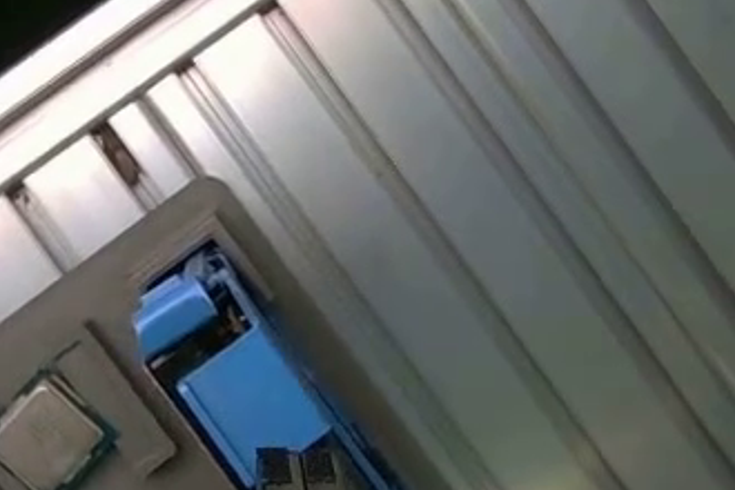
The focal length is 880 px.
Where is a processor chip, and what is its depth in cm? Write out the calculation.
Location: (45, 439)
Opposite edges: (11, 404), (80, 474)
Size in pixels = sqrt((80 - 11)**2 + (474 - 404)**2) = 98 px
Real size ~ 3.5 cm
Distance = focal length * real size / size in pixels = 880 * 3.5 / 98 = 31.4 cm
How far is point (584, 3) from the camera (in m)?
0.345
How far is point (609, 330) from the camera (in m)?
0.341
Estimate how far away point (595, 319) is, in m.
0.341
